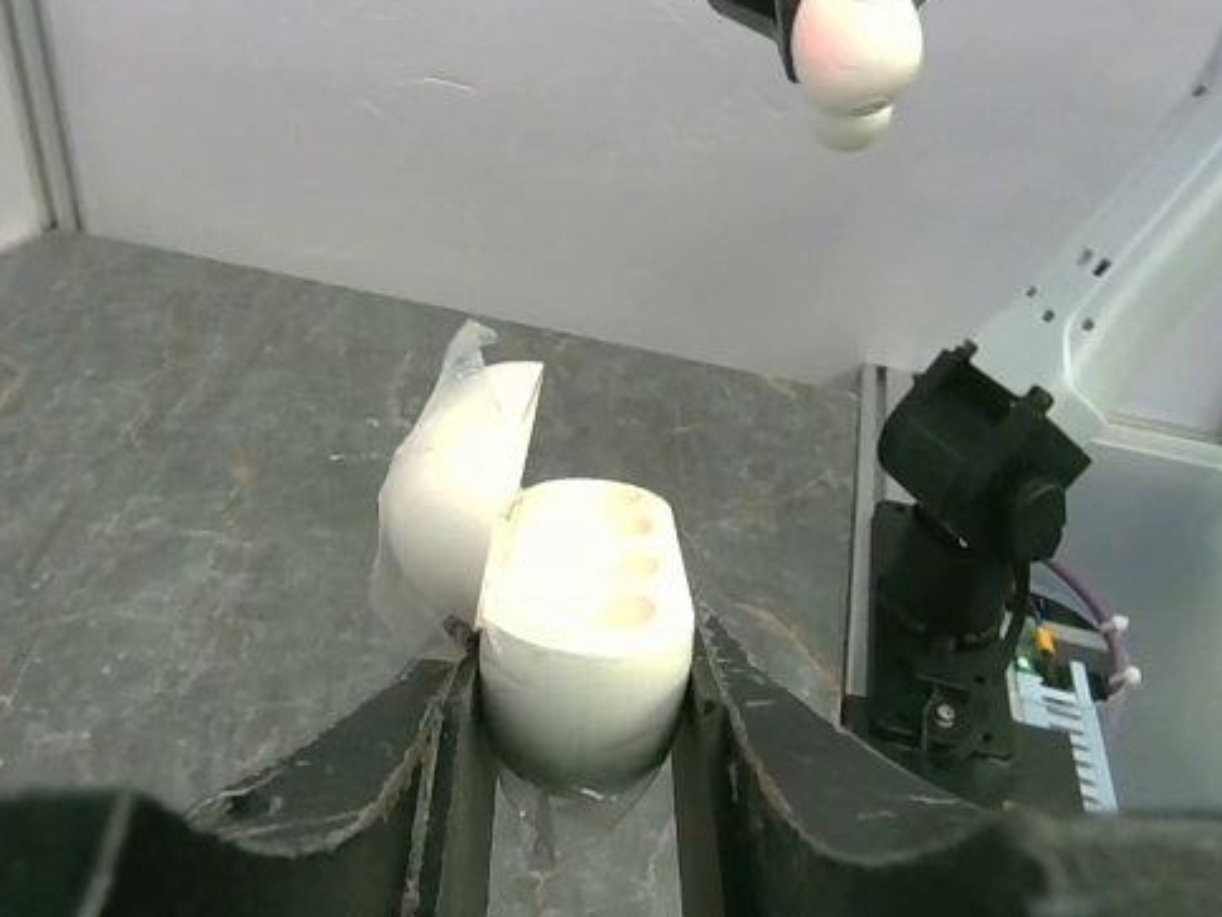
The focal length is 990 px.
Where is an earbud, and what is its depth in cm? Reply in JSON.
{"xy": [857, 26], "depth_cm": 12.1}
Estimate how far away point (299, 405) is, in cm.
66.8
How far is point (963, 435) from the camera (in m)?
0.459
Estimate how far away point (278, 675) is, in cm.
47.0
